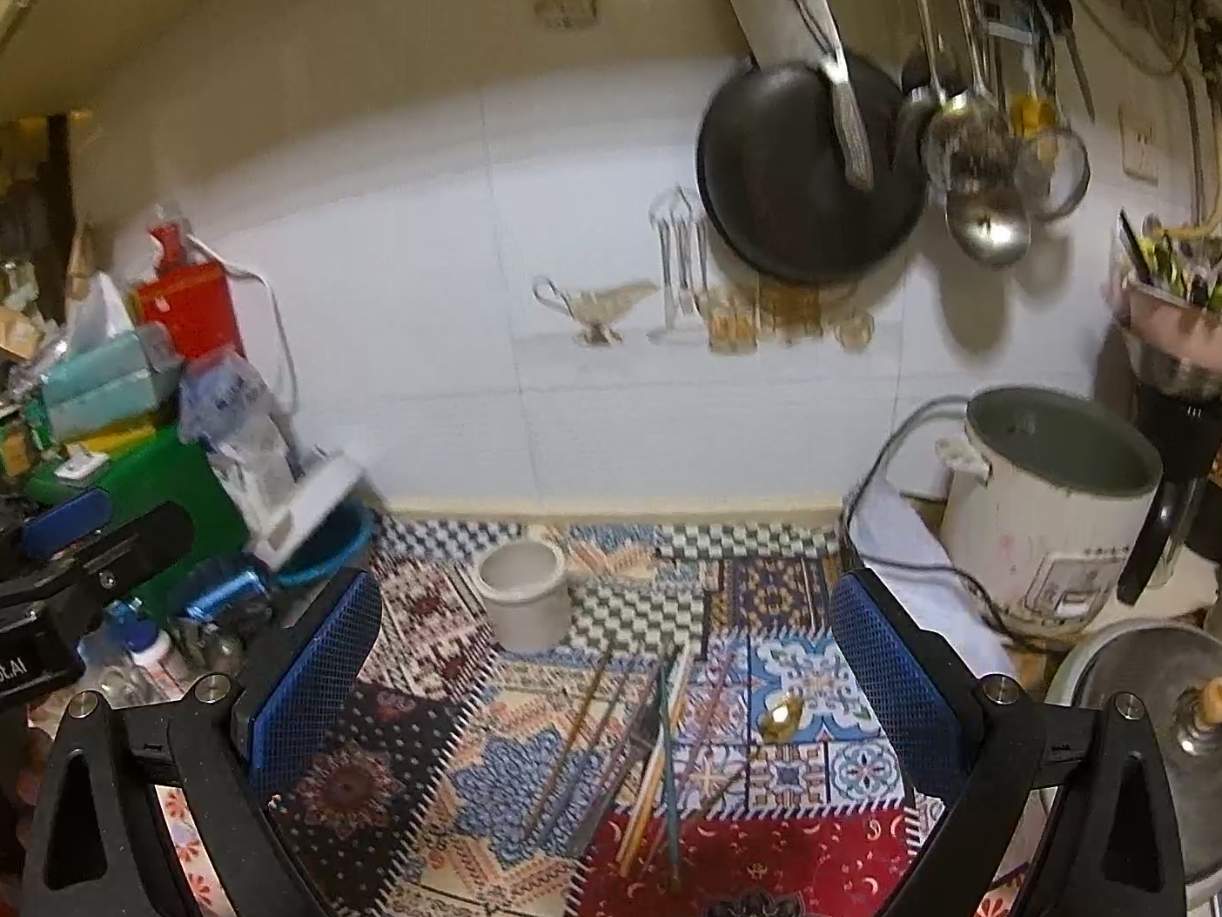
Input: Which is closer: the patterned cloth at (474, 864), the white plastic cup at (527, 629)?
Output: the patterned cloth
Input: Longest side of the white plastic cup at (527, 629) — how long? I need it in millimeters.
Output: 116 millimeters
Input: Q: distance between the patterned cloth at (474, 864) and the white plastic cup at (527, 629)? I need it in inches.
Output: 9.1 inches
